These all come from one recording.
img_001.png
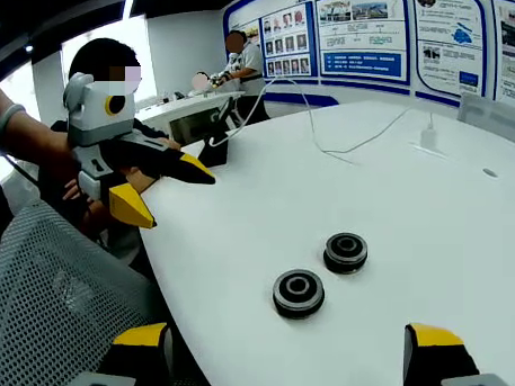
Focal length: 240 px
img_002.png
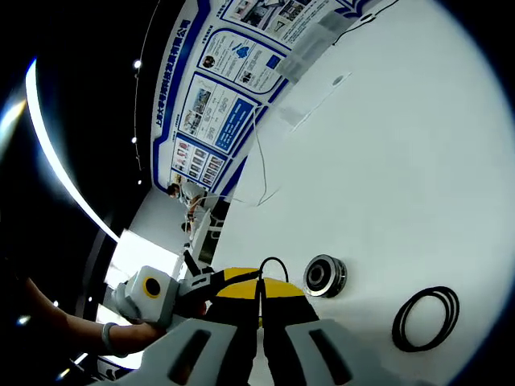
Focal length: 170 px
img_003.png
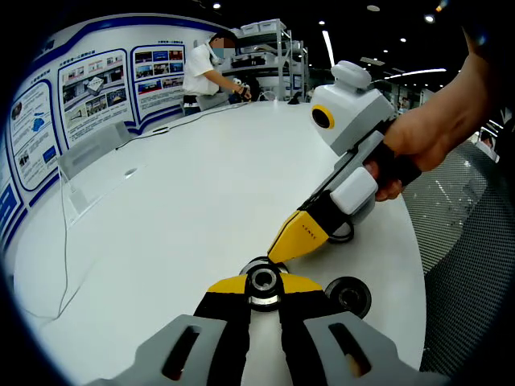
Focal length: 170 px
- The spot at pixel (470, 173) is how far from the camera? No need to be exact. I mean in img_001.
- From the lens, the spot at pixel (470, 173) is about 34 centimetres away.
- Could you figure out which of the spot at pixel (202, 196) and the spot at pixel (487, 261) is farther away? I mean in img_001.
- Seen from the camera, of the spot at pixel (202, 196) and the spot at pixel (487, 261) the further one is the spot at pixel (202, 196).
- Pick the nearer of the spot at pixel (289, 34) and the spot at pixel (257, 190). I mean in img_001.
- Between the spot at pixel (289, 34) and the spot at pixel (257, 190), the one that comes first in depth is the spot at pixel (257, 190).
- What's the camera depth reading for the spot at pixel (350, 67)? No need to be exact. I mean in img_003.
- From the lens, the spot at pixel (350, 67) is about 10 centimetres away.
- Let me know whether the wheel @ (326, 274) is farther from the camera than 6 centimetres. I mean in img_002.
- yep
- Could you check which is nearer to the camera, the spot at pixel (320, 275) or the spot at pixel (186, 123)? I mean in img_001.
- Out of the spot at pixel (320, 275) and the spot at pixel (186, 123), closest to the camera is the spot at pixel (320, 275).
